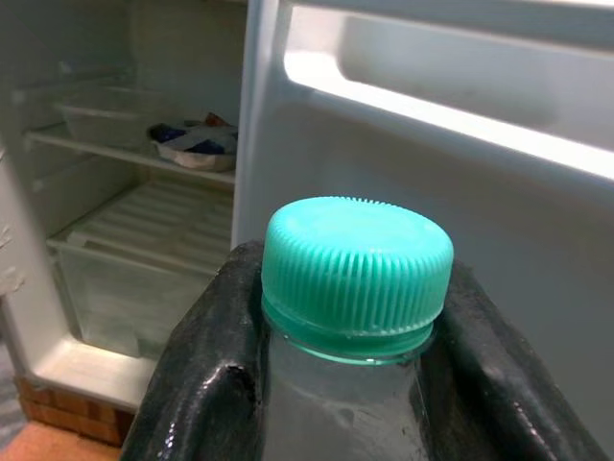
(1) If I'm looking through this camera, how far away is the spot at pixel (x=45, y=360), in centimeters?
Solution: It's roughly 68.9 cm from the lens.
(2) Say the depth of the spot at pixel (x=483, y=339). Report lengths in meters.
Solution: It's roughly 0.061 m from the lens.
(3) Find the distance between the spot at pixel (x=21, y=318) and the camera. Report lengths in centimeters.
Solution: Its depth is about 62.6 cm.
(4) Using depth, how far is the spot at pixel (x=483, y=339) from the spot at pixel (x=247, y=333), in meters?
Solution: 0.038 m or so.
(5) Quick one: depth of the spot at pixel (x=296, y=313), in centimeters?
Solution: Roughly 6.3 cm from the viewpoint.
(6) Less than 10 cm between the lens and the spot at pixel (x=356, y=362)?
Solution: Yes.
